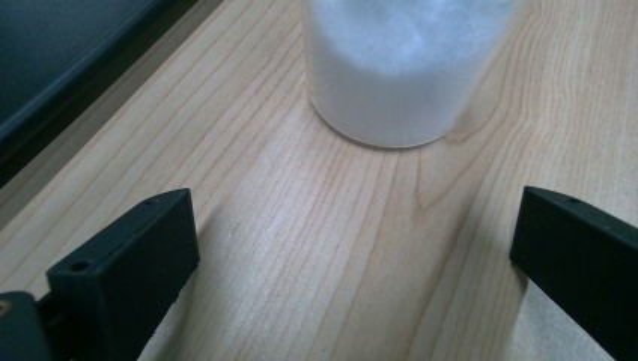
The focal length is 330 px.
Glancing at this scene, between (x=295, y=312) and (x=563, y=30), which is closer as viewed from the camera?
(x=295, y=312)

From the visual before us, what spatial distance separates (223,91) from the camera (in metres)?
0.12

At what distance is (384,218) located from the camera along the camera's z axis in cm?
9.3

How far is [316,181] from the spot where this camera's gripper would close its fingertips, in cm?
1.9

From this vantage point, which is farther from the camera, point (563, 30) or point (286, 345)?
point (563, 30)

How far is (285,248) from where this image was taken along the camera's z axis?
0.293ft

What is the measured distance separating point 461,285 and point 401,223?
0.072ft

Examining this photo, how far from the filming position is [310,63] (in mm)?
90

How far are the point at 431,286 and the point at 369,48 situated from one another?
61mm

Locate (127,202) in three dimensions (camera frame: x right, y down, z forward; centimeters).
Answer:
(-5.6, 0.7, 9.6)

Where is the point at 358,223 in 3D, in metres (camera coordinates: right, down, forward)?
(0.012, 0.012, 0.093)

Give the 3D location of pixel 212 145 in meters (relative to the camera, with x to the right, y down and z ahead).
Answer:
(-0.034, -0.011, 0.105)

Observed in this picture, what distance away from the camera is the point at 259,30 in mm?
129

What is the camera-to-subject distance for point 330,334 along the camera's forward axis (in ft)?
0.26

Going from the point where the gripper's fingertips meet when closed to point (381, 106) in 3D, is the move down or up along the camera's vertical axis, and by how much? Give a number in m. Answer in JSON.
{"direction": "up", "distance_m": 0.026}

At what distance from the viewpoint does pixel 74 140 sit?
0.11m

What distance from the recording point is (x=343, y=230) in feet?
0.30

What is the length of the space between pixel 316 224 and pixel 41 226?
0.08m

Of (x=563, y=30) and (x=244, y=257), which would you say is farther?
(x=563, y=30)

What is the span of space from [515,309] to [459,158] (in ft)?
0.15

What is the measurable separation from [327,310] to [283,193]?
0.04 meters

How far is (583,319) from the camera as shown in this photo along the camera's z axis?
2.42 inches

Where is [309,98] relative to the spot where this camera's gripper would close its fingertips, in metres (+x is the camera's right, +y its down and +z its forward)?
(-0.014, -0.035, 0.001)

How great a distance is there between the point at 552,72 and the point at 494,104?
3.0cm

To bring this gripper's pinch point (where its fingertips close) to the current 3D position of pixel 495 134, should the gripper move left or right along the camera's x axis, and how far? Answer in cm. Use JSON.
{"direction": "right", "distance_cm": 4.8}
